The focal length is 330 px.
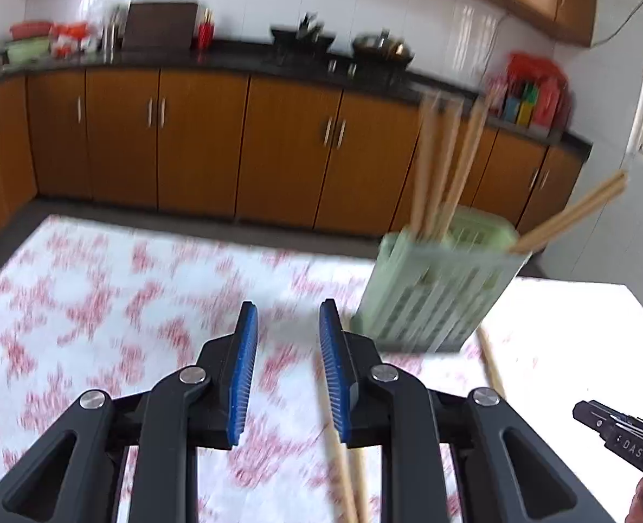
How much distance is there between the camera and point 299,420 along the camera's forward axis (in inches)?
10.13

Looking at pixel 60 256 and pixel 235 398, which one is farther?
pixel 60 256

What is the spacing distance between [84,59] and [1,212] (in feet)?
2.746

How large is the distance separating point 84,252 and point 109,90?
1175 millimetres

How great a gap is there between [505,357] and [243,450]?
31.8cm

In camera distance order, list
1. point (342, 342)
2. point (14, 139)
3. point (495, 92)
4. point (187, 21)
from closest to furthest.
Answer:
point (342, 342) < point (14, 139) < point (187, 21) < point (495, 92)

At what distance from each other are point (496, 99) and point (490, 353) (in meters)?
1.930

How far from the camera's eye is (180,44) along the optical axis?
4.515ft

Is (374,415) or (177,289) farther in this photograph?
(177,289)

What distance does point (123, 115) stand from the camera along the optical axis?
1.145 meters

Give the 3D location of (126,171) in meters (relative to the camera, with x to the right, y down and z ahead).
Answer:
(-0.893, -0.399, 1.311)

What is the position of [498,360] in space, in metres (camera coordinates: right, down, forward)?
(0.216, 0.124, 0.355)

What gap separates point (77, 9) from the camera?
1.153 meters

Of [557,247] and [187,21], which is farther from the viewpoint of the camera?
[557,247]

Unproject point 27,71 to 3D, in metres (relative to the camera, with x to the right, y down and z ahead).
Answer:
(-1.354, -0.849, 0.902)

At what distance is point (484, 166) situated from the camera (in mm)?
1463

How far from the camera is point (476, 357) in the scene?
35.3cm

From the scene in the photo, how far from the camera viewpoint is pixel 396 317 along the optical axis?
301mm

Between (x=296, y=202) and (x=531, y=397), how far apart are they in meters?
1.321

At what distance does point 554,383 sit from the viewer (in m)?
0.334

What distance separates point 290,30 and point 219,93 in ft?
1.398

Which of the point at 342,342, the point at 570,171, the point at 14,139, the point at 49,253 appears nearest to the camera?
the point at 342,342

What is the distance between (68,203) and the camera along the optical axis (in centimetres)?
135.8
